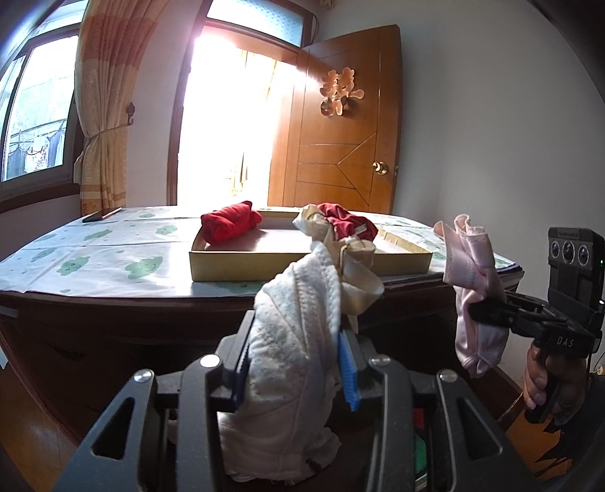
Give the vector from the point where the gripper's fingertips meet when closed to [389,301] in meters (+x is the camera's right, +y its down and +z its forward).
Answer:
(0.095, 0.009, 0.109)

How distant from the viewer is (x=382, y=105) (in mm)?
904

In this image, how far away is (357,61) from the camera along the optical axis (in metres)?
0.906

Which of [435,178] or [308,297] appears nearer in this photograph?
[308,297]

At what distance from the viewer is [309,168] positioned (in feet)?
4.322

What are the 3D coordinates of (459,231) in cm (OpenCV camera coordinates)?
(13.3, -2.4, 16.5)

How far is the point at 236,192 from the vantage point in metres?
2.461

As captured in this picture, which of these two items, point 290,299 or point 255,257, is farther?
point 255,257

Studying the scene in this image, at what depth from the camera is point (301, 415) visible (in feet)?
0.242

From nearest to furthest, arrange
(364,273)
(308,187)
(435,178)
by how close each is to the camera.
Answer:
1. (364,273)
2. (435,178)
3. (308,187)

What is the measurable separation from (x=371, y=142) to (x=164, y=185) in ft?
3.580

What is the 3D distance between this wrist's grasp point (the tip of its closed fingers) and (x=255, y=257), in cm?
9.7

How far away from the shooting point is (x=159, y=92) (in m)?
0.827

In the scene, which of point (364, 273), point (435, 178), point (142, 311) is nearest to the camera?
point (364, 273)

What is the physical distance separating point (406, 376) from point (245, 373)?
54mm

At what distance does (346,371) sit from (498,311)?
159 millimetres

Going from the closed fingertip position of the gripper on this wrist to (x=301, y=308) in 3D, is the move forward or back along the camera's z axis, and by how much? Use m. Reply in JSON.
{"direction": "back", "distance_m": 0.037}

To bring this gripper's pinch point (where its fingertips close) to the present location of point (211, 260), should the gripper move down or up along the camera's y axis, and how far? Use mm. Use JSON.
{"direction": "up", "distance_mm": 34}

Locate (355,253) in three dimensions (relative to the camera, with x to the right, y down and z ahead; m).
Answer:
(0.029, -0.004, 0.125)

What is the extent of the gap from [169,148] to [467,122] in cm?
143.9

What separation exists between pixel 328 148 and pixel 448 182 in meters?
0.662

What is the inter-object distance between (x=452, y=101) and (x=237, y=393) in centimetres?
118.0

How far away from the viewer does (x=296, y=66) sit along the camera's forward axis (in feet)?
3.893

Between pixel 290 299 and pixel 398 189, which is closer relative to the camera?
pixel 290 299

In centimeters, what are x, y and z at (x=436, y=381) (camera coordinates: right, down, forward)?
(4.5, 4.1, 6.2)

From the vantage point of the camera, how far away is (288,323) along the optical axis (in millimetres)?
89

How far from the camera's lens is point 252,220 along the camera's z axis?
1.249 ft
